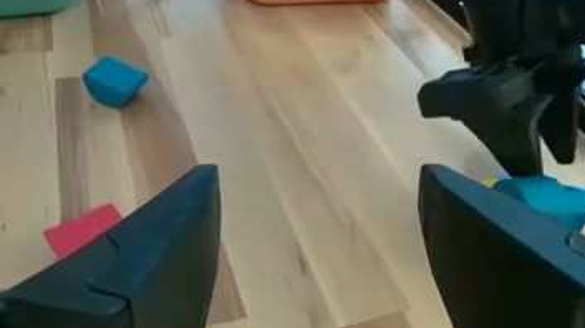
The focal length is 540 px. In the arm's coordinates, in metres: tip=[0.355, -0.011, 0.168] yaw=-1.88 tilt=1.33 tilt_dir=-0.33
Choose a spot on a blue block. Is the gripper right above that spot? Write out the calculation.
Blue block: at (116, 78)
Going straight down, the gripper lands: below the image
Error right in the image: about -0.111 m
Error up in the image: about 0.249 m
Image right, in the arm's axes = (cos(yaw), sin(yaw)) = (cos(-1.88), sin(-1.88)) = (-0.304, -0.953)
Image up, in the arm's axes = (-sin(yaw), cos(yaw)) = (0.953, -0.304)
Move = error right * image right + error up * image up = -0.111 * (-0.304, -0.953) + 0.249 * (0.953, -0.304) = (0.271, 0.030) m
Goal = tip + move = (0.355, -0.011) + (0.271, 0.030) = (0.626, 0.019) m
Length of the move = sqrt(0.271^2 + 0.030^2) = 0.273 m
Lined up (within 0.02 m)? 0.273 >= 0.02, so no
